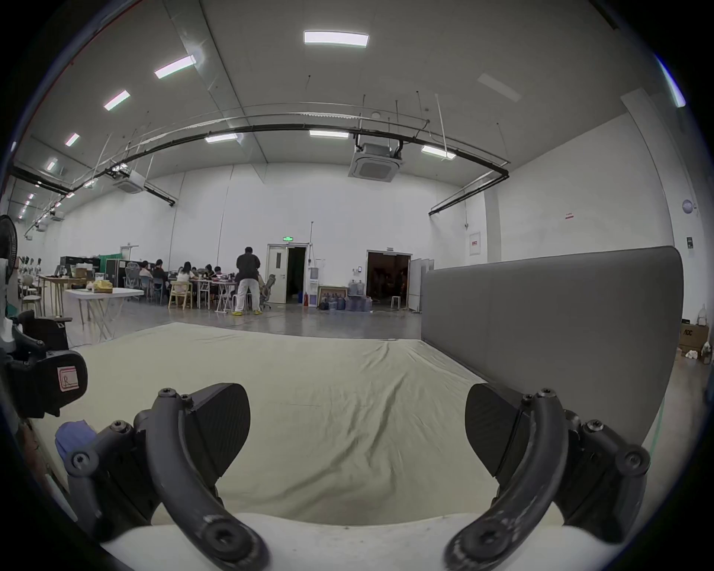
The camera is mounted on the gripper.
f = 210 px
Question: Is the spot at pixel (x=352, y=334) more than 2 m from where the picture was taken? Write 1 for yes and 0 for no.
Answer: 1

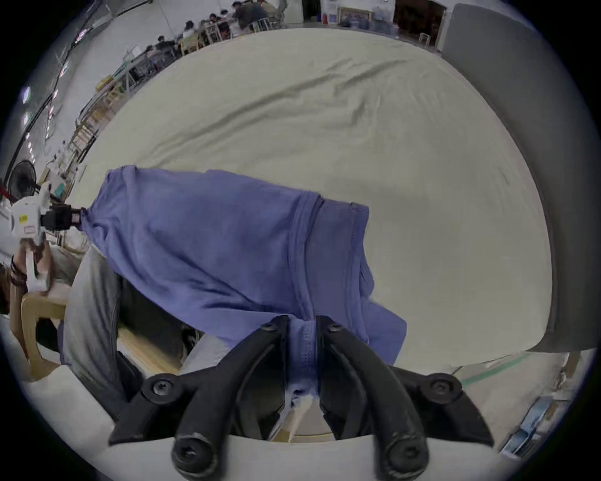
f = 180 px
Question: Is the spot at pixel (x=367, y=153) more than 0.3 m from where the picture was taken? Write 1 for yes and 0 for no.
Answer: 0

